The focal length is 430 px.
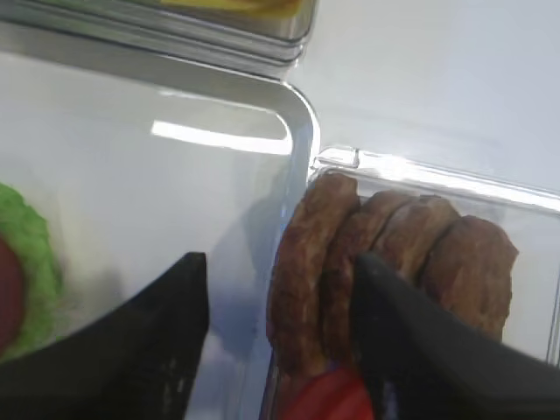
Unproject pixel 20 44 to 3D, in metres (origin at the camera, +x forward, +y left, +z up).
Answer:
(0.232, 0.141, 0.082)

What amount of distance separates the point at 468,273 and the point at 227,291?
4.93 inches

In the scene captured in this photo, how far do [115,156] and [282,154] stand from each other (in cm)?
9.3

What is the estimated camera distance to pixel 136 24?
202 millimetres

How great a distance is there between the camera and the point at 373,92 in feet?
0.845

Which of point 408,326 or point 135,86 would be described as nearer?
point 408,326

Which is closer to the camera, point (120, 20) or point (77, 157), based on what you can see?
point (120, 20)

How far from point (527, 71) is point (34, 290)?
0.997ft

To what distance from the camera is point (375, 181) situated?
21.2 cm

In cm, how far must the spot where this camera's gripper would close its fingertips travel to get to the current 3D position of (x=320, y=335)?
7.6

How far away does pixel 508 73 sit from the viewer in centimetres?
26.7

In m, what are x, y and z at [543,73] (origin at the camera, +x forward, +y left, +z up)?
(0.270, -0.164, 0.077)

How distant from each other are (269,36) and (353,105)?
0.084 m

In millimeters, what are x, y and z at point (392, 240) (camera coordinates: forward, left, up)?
(187, -48, -19)

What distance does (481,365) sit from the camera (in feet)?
0.204

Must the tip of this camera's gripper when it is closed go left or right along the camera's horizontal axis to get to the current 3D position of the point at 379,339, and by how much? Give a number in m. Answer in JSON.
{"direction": "right", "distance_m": 0.022}

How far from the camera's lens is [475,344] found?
0.231 ft

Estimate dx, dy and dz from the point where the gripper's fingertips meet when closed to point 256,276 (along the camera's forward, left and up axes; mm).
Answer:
(119, 14, -20)

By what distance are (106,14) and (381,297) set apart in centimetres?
18.5

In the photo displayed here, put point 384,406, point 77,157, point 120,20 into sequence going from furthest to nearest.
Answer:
point 77,157, point 120,20, point 384,406

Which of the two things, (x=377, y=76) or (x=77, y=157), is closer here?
(x=77, y=157)

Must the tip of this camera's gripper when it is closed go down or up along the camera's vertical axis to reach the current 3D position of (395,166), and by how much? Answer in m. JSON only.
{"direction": "up", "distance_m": 0.040}

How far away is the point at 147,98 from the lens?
0.804ft

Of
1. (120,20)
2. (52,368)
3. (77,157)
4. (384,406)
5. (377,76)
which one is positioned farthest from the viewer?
(377,76)

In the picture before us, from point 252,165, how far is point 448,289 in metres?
0.122

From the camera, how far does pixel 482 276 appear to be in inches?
8.25

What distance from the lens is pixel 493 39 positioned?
0.878 feet
